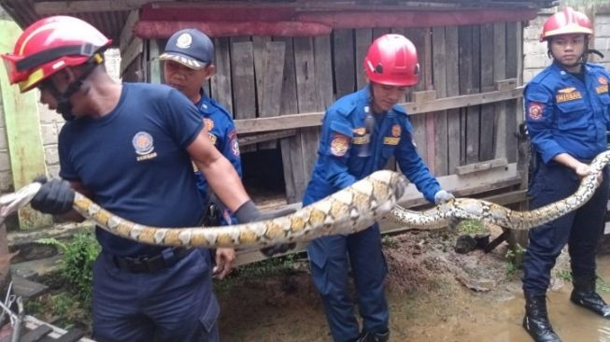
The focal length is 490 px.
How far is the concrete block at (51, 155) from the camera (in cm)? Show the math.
Endpoints: (51, 144), (53, 164)
Real size: about 27.6 cm
Size in the image = sqrt((53 - 51)^2 + (164 - 144)^2) = 20 px
Depth = focal length * real size / size in the image = 490 * 27.6 / 20 = 676.2 cm
